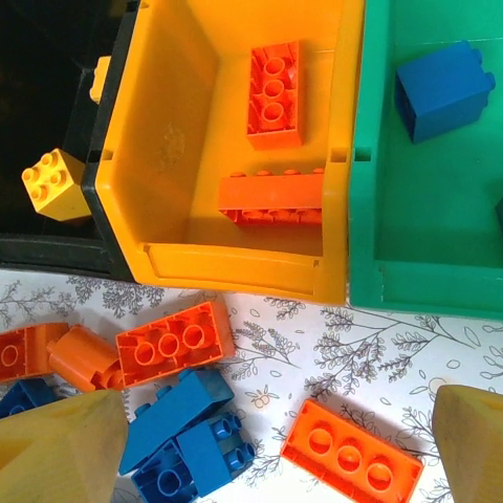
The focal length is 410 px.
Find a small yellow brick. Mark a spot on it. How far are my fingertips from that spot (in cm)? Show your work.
Where the fingertips would meet: pixel (279, 407), depth ≈ 9.3 cm
Small yellow brick: pixel (53, 183), depth ≈ 25.3 cm
Ahead = object depth − fingertip depth = 25.3 − 9.3 = 16.0 cm
Right of the fingertips ≈ -13.9 cm
Down from the fingertips ≈ -7.8 cm
Total distance = √(ahead² + right² + down²) = √(16.0² + (-13.9)² + (-7.8)²) = 22.6 cm
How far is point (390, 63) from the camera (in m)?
0.20
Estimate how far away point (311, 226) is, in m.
0.24
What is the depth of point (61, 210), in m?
0.27
